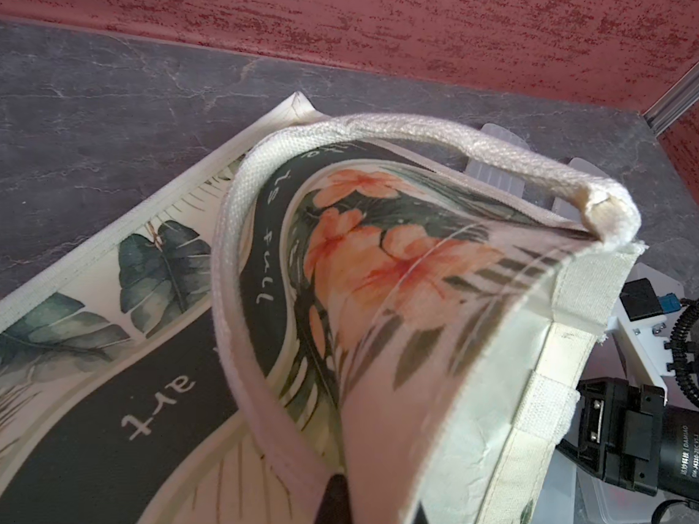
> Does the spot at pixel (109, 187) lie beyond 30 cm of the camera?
Yes
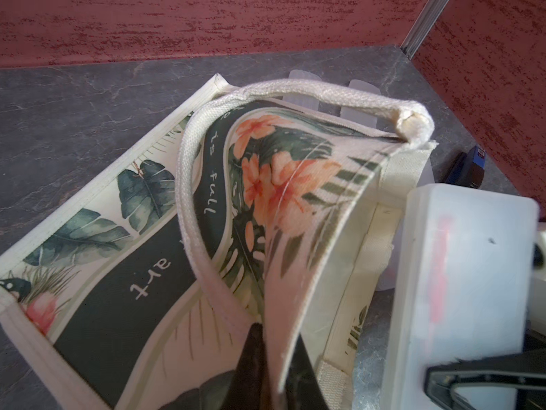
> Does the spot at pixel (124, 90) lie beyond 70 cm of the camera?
No
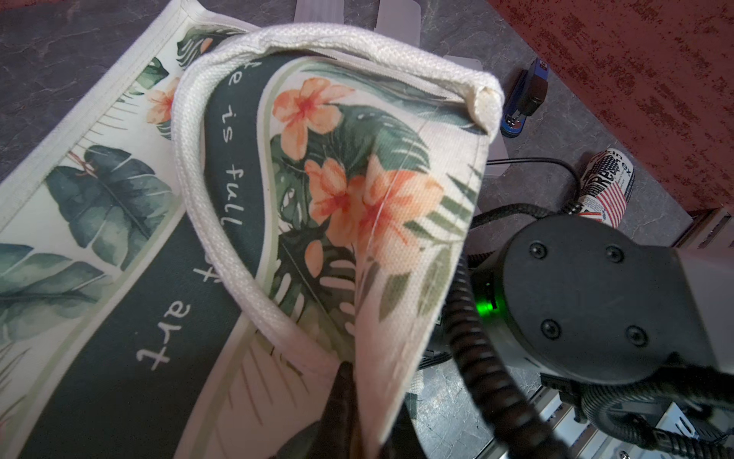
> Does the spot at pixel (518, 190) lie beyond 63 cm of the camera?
No
